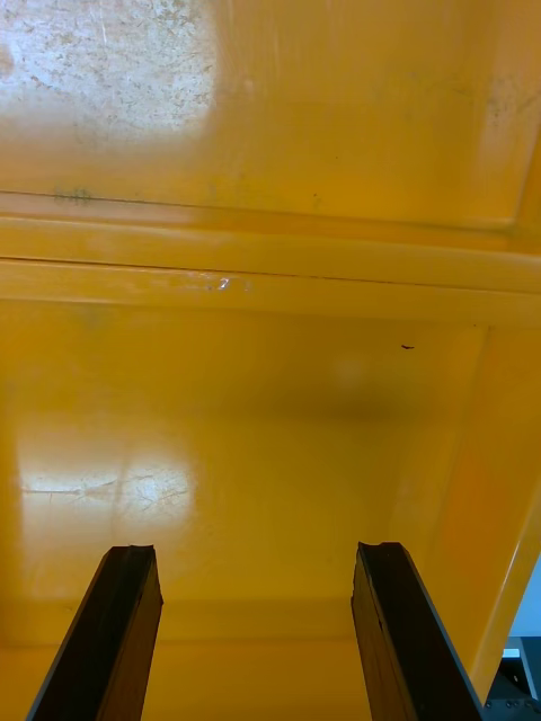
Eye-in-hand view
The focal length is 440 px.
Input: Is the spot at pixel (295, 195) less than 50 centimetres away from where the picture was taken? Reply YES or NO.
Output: YES
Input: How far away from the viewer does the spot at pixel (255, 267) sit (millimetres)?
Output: 169 millimetres, roughly.
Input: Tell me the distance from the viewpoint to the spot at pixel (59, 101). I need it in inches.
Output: Roughly 7.9 inches from the viewpoint.
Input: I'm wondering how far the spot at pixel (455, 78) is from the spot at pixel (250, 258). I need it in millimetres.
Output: That's roughly 142 millimetres.
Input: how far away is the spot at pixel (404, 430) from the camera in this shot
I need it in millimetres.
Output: About 276 millimetres.
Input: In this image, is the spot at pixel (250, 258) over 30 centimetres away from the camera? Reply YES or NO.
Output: NO
